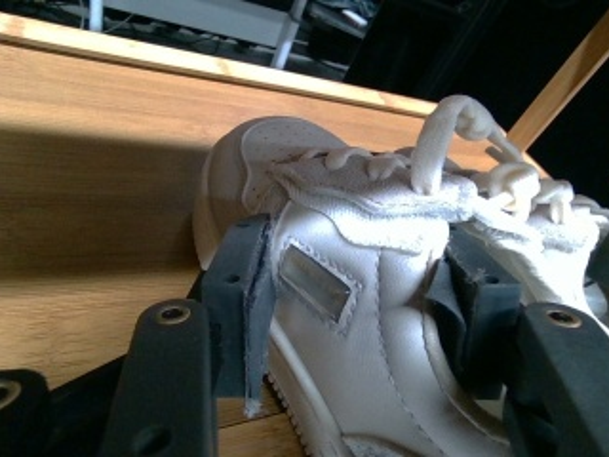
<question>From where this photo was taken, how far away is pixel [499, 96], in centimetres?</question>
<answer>128.2 cm</answer>
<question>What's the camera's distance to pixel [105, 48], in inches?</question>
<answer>8.3 in</answer>
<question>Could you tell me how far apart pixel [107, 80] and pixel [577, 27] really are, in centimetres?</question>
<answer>127.0 cm</answer>
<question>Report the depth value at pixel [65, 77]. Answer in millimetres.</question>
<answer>189 mm</answer>
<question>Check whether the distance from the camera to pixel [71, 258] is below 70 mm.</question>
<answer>nope</answer>
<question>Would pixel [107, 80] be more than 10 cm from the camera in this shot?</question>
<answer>yep</answer>
